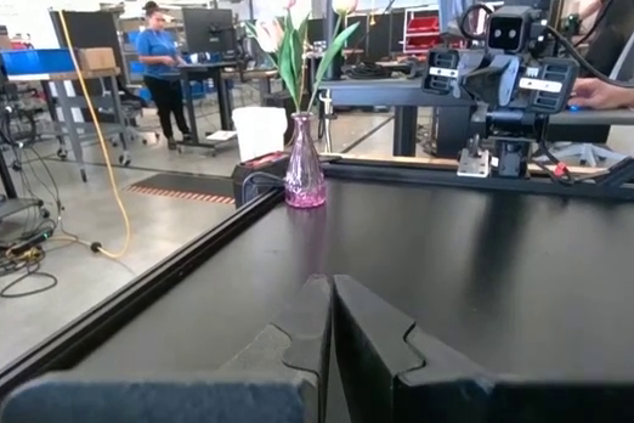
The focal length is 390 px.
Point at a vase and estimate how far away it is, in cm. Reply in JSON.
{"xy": [305, 178], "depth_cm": 61.2}
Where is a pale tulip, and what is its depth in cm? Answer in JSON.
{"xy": [270, 30], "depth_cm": 50.3}
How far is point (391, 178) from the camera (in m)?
0.744
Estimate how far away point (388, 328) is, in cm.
7.1
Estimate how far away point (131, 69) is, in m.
5.086
